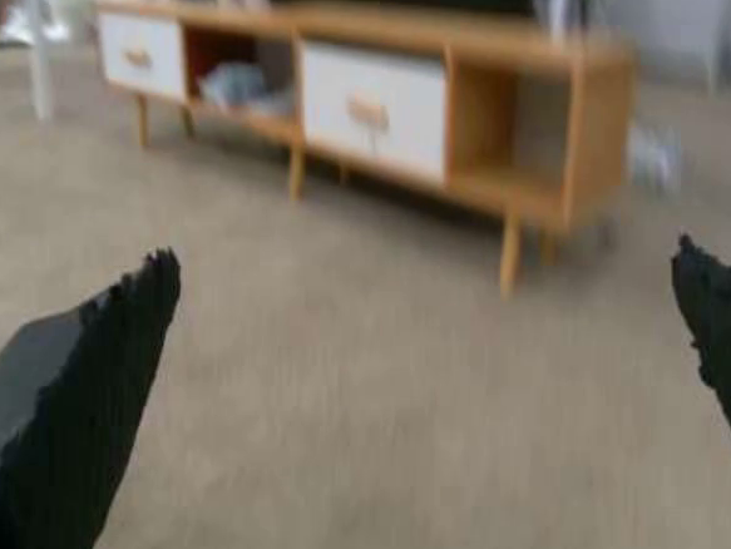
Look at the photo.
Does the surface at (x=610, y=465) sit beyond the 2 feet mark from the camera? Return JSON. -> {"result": true}
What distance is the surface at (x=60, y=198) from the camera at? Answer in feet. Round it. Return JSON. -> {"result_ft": 6}
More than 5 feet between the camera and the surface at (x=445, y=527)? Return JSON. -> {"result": false}
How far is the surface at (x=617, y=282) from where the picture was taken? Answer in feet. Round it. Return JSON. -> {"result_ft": 5}
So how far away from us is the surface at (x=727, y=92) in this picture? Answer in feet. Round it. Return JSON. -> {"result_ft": 11}
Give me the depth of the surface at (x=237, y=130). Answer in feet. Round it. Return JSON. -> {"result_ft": 8}
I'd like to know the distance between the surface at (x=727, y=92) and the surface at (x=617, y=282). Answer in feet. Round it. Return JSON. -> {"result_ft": 8}
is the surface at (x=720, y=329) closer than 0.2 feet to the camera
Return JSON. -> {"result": false}
